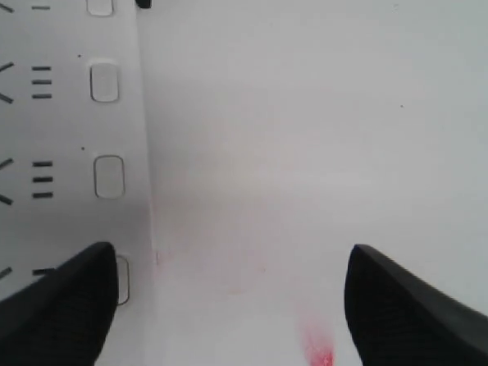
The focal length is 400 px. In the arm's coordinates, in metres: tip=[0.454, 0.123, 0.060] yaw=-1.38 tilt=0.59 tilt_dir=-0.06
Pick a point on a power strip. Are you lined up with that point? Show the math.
Power strip: pixel (57, 171)
Where the gripper would land: (200, 283)
Offset right in the picture ≈ -0.064 m
Offset up in the picture ≈ 0.045 m
Picture right, in the arm's axes = (cos(yaw), sin(yaw)) = (cos(-1.38), sin(-1.38)) = (0.190, -0.982)
Picture up, in the arm's axes = (-sin(yaw), cos(yaw)) = (0.982, 0.190)
Move = offset right × picture right + offset up × picture up = -0.064 × (0.190, -0.982) + 0.045 × (0.982, 0.190) = (0.032, 0.071) m
Goal = tip + move = (0.454, 0.123) + (0.032, 0.071) = (0.486, 0.194) m
Length of the move = √(0.032² + 0.071²) = 0.078 m
Lined up (within 0.02 m)? 0.078 ≥ 0.02, so no
